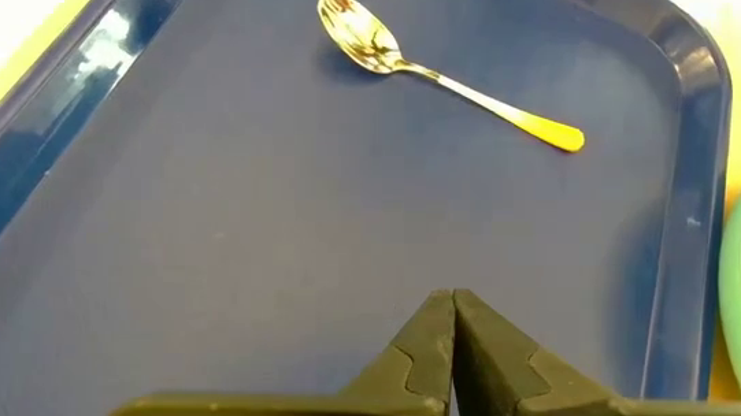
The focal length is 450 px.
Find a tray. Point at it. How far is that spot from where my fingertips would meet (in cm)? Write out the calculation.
Where the fingertips would meet: pixel (449, 308), depth ≈ 11.0 cm
Tray: pixel (277, 190), depth ≈ 22.0 cm
Ahead = object depth - fingertip depth = 22.0 - 11.0 = 11.0 cm
Right of the fingertips ≈ -7.5 cm
Down from the fingertips ≈ -3.9 cm
Straight-line distance = √(ahead² + right² + down²) = √(11.0² + (-7.5)² + (-3.9)²) = 13.9 cm
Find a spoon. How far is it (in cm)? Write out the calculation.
Position in the image: (356, 29)
Edge pixels: (317, 9), (544, 140)
Size in pixels = √((544 - 317)² + (140 - 9)²) = 262 px
Physical size ≈ 14.5 cm
Distance from the camera = focal length · physical size / size in pixels = 450 · 14.5 / 262 = 24.9 cm
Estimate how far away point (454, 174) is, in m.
0.245
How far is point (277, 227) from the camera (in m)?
0.213
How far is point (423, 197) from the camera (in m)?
0.236
